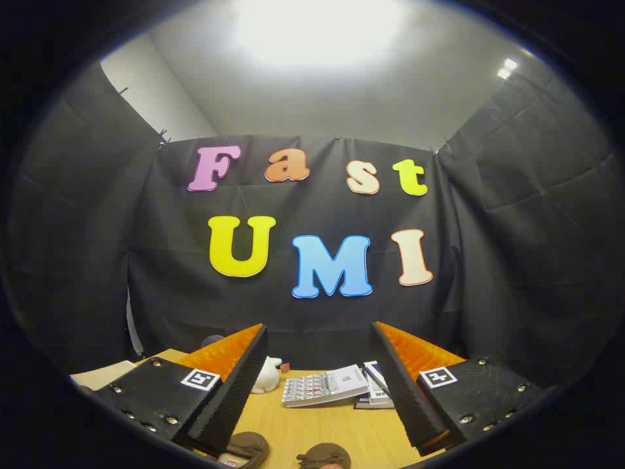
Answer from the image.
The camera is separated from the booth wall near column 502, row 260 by 65 cm.
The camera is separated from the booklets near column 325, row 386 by 45 cm.
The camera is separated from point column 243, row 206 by 102 cm.
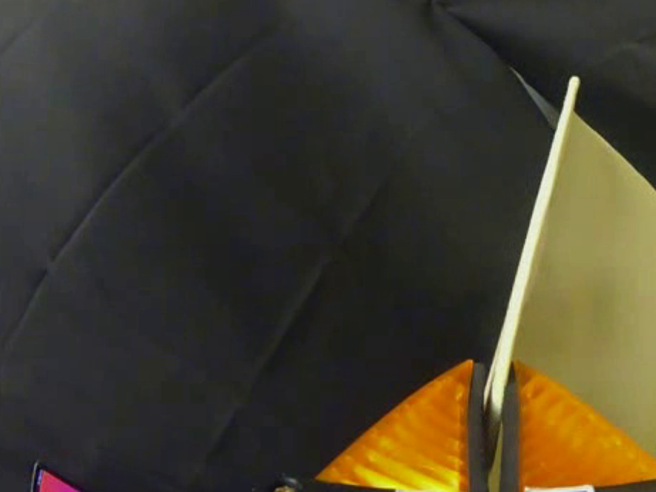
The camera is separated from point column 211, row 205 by 70 cm.
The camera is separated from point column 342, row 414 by 73 cm.
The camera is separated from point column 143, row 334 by 66 cm.
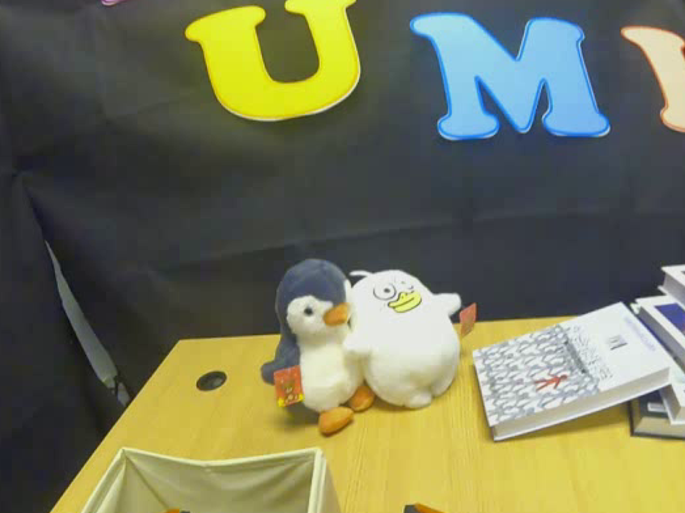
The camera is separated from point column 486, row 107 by 74 cm.
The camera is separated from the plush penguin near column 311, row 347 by 53 cm.
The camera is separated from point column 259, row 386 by 65 cm.
